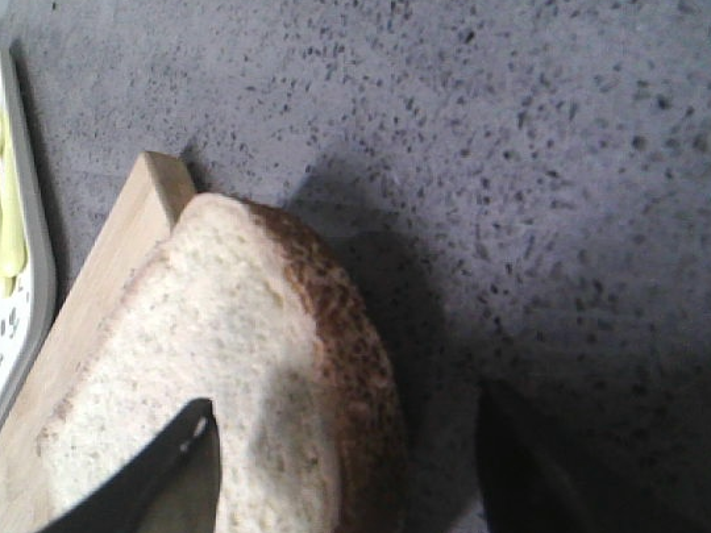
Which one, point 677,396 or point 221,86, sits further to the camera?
point 221,86

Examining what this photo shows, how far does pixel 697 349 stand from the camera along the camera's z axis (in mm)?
104

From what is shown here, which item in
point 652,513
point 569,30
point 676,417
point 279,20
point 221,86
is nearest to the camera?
point 652,513

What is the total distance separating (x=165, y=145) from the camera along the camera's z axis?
25.6cm

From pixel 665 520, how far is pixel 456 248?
0.077m

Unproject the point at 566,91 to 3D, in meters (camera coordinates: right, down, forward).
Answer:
(0.041, -0.034, 0.127)

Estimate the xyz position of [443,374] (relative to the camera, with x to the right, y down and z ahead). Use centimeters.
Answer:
(1.9, 2.3, 14.0)

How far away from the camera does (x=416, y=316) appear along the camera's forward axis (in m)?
0.147

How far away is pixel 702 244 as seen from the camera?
0.105 metres

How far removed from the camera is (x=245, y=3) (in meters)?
0.224

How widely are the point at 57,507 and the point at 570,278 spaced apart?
0.171 m

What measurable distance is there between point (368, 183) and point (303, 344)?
55mm

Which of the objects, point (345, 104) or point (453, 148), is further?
point (345, 104)

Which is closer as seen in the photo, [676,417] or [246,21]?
[676,417]

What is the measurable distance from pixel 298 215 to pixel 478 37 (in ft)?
0.228

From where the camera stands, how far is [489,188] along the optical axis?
13.7cm

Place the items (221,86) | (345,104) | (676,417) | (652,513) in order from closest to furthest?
(652,513) → (676,417) → (345,104) → (221,86)

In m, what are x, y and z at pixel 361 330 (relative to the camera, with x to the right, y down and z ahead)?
(0.001, 0.013, 0.130)

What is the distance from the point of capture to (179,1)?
264 millimetres

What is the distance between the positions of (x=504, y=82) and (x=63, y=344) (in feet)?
0.690

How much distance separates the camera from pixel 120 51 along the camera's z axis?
12.04 inches

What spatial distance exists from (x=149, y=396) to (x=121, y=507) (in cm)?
9.2

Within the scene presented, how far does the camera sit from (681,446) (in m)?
0.104
